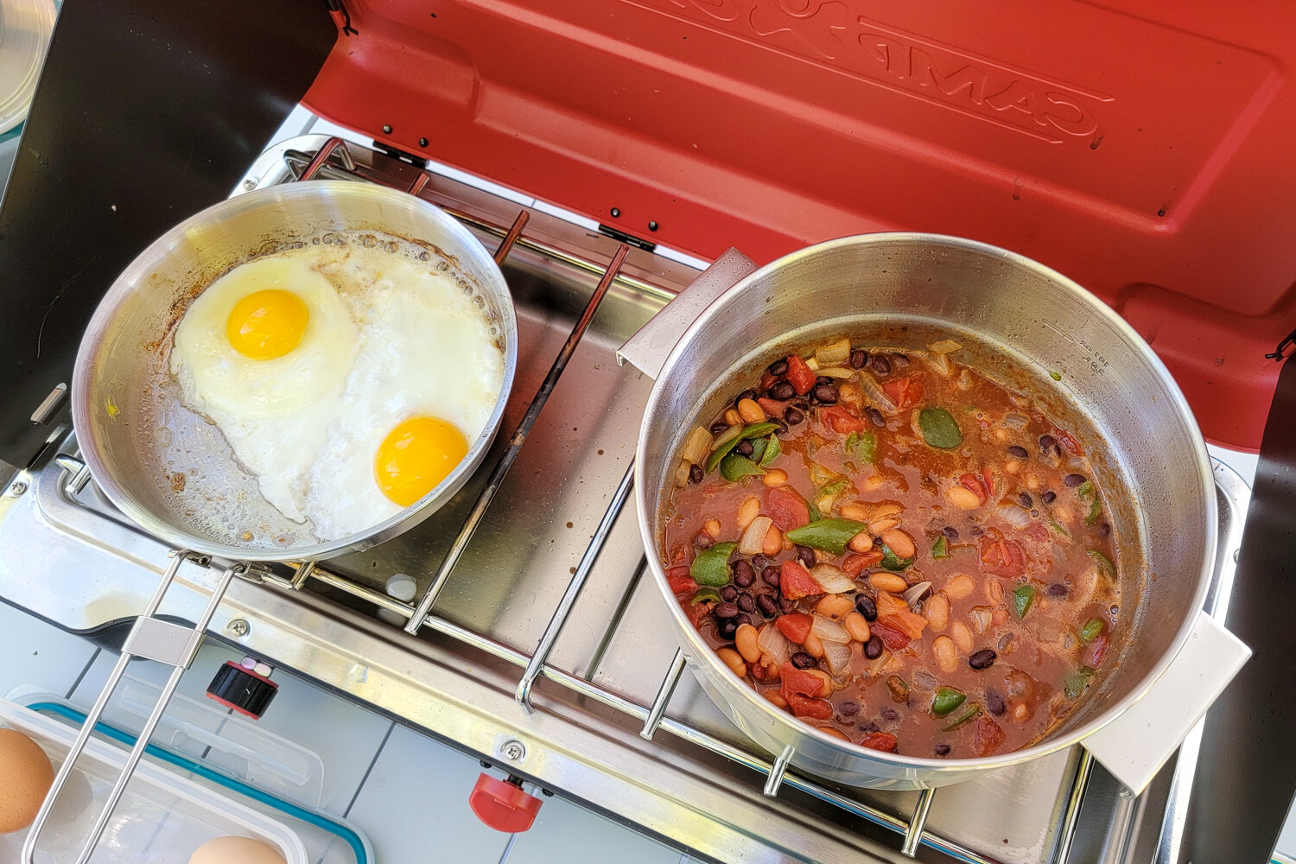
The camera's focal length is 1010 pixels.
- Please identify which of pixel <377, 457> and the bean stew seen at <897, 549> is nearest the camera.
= bean stew seen at <897, 549>
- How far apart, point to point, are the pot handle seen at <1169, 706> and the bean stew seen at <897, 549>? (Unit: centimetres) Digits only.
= 11.7
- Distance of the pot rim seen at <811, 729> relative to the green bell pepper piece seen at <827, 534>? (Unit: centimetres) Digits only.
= 11.5
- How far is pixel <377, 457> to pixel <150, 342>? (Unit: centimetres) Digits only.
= 13.4
